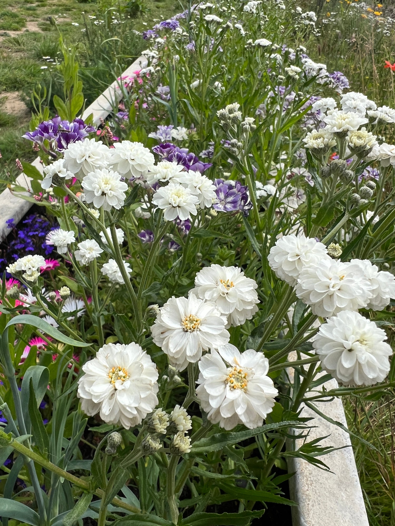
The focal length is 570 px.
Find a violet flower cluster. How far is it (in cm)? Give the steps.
Position in the image: (59, 132)
Endpoints: (22, 136), (95, 129)
Apparent span = √((95 − 22)² + (136 − 129)²) = 73 px
Real span ≈ 3.2 cm
Distance = focal length × real span / apparent span = 570 × 3.2 / 73 = 25.0 cm
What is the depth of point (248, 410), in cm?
13.8
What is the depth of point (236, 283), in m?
0.157
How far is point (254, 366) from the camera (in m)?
0.141
